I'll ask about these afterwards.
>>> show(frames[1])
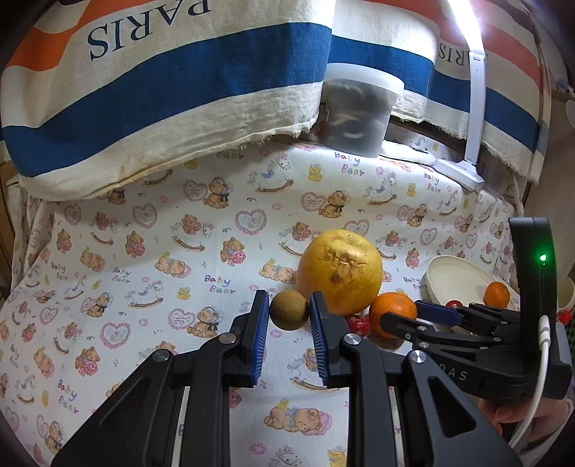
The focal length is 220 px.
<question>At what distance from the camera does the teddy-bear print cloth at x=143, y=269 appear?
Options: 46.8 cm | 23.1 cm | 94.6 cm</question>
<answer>23.1 cm</answer>
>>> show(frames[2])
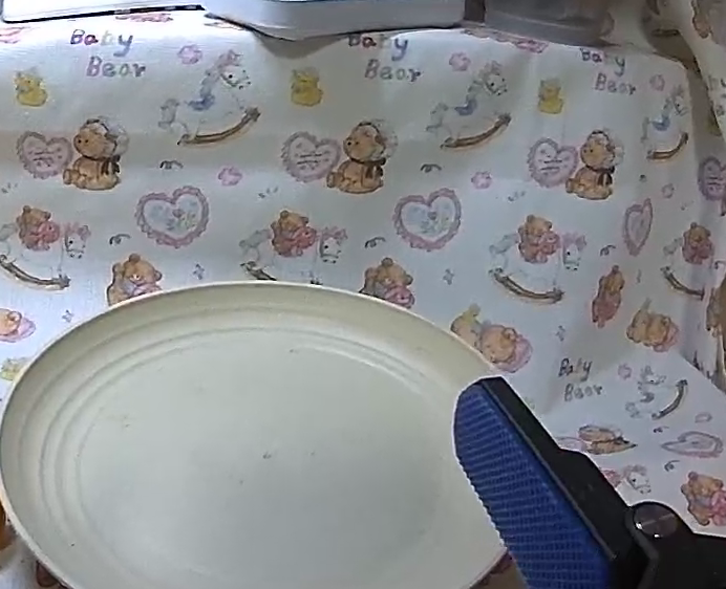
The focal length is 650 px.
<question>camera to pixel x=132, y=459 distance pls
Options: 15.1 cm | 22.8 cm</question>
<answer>22.8 cm</answer>
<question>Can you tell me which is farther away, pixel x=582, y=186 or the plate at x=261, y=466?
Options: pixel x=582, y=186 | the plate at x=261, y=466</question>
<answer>pixel x=582, y=186</answer>
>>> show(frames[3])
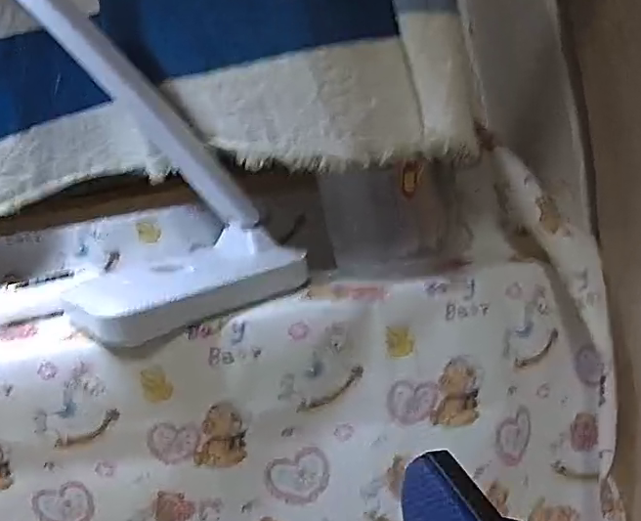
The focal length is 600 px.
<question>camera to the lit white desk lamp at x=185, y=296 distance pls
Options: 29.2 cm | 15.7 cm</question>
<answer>29.2 cm</answer>
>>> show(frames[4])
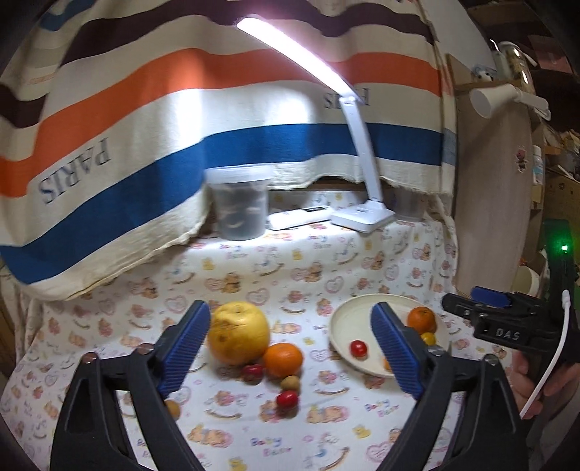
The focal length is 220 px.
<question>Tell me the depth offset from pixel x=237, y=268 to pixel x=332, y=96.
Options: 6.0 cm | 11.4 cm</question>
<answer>6.0 cm</answer>
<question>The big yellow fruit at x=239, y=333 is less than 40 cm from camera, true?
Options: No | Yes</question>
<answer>Yes</answer>
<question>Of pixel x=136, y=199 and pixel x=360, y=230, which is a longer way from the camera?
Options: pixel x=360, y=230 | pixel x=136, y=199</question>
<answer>pixel x=360, y=230</answer>
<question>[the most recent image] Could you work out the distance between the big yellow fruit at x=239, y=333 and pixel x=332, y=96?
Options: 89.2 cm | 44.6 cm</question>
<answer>44.6 cm</answer>
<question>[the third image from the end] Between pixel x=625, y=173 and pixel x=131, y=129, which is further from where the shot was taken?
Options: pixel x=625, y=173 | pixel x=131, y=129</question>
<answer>pixel x=625, y=173</answer>
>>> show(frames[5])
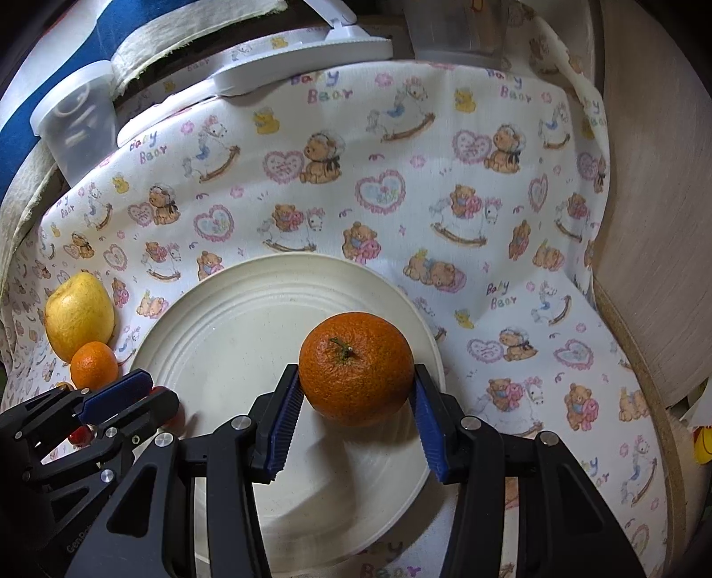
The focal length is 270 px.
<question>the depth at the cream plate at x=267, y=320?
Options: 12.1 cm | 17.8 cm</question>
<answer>17.8 cm</answer>
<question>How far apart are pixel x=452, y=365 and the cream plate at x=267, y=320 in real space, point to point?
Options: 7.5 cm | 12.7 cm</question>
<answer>12.7 cm</answer>
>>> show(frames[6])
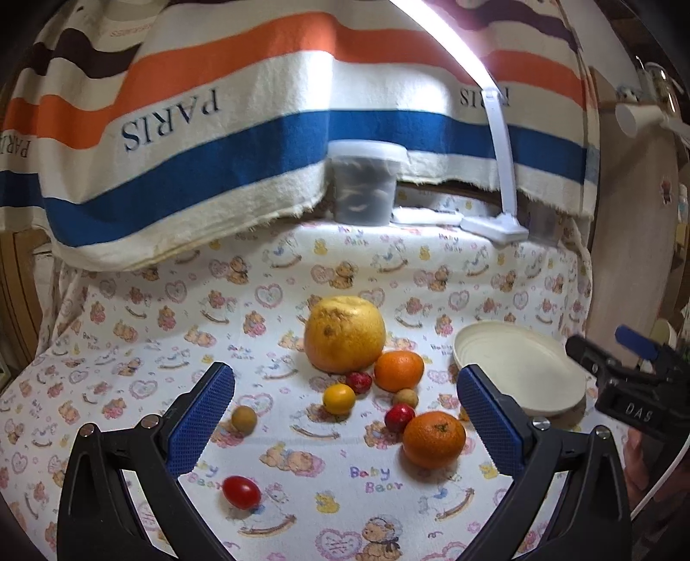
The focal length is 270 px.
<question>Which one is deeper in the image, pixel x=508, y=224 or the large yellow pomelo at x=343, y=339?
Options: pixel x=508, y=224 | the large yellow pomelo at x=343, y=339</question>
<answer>pixel x=508, y=224</answer>
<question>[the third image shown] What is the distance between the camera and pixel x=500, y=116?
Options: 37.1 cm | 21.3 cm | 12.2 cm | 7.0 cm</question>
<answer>37.1 cm</answer>
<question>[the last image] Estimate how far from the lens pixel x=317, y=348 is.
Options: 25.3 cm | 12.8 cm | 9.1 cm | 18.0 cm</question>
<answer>25.3 cm</answer>
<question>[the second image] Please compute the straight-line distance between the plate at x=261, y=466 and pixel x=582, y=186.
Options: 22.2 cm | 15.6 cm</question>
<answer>22.2 cm</answer>
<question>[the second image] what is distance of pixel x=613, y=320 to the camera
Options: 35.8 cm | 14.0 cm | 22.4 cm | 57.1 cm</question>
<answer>35.8 cm</answer>
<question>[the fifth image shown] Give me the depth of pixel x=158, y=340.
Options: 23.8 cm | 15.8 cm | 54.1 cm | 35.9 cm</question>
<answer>15.8 cm</answer>
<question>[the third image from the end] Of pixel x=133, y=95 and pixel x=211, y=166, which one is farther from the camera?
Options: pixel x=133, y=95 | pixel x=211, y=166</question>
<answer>pixel x=211, y=166</answer>
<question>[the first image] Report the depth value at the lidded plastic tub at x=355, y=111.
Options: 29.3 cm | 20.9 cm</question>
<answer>20.9 cm</answer>
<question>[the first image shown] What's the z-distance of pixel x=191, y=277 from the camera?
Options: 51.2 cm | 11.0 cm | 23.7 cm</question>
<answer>23.7 cm</answer>
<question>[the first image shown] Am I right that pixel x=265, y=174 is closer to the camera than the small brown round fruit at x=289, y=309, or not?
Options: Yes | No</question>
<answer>No</answer>
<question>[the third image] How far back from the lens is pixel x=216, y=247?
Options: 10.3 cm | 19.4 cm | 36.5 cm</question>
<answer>36.5 cm</answer>
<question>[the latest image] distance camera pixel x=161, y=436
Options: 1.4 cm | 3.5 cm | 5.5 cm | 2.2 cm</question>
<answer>5.5 cm</answer>
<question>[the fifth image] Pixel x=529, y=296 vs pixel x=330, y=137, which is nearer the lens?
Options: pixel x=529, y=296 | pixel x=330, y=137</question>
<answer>pixel x=330, y=137</answer>
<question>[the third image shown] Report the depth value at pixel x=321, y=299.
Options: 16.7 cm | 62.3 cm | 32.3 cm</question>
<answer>32.3 cm</answer>
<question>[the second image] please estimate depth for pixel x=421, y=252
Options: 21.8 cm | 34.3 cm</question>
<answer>34.3 cm</answer>
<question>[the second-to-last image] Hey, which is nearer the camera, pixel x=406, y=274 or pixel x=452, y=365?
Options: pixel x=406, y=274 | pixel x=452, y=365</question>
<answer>pixel x=452, y=365</answer>
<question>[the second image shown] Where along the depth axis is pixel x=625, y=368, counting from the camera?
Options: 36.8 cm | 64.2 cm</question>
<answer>36.8 cm</answer>
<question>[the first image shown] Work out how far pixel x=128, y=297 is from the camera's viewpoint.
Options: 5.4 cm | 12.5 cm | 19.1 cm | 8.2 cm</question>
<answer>19.1 cm</answer>
